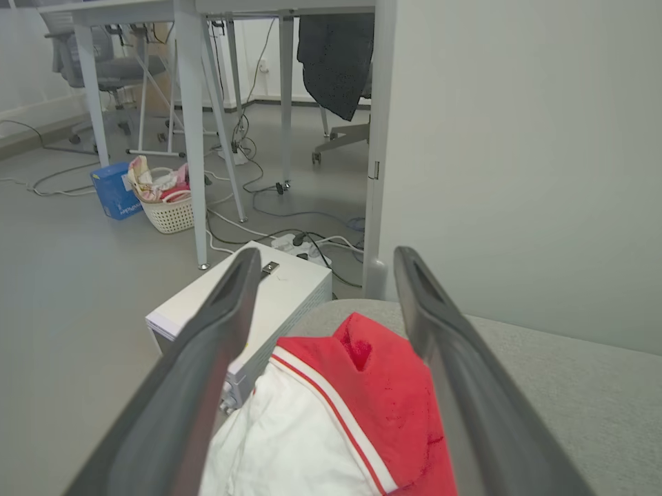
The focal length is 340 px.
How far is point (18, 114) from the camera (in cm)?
214.8
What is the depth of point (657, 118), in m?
0.385
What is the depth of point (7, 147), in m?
2.051
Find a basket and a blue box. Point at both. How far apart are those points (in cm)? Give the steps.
Basket: at (170, 215), depth ≈ 122.6 cm
Blue box: at (121, 204), depth ≈ 134.0 cm
Difference across the image ≈ 25.4 cm
Depth difference = 134.0 - 122.6 = 11.4 cm
Total distance = sqrt(difference across the image^2 + depth difference^2) = sqrt(25.4^2 + 11.4^2) = 27.8 cm
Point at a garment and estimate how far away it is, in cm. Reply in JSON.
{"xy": [332, 432], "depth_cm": 25.9}
